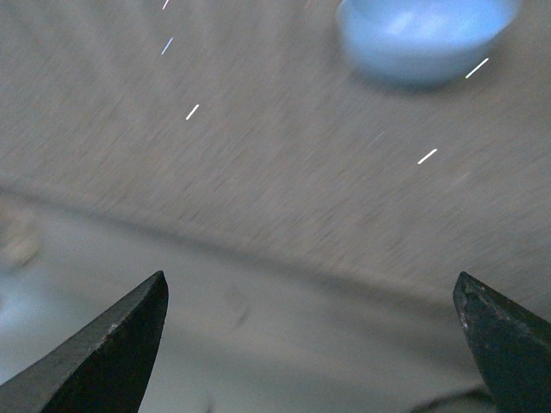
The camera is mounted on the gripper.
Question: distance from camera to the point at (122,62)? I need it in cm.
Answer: 37.1

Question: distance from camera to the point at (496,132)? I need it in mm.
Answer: 265

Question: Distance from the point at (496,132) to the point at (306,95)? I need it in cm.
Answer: 15.8

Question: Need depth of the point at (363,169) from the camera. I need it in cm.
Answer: 26.0

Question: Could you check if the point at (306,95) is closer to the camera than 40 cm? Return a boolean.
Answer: True

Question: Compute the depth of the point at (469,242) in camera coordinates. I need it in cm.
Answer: 21.8

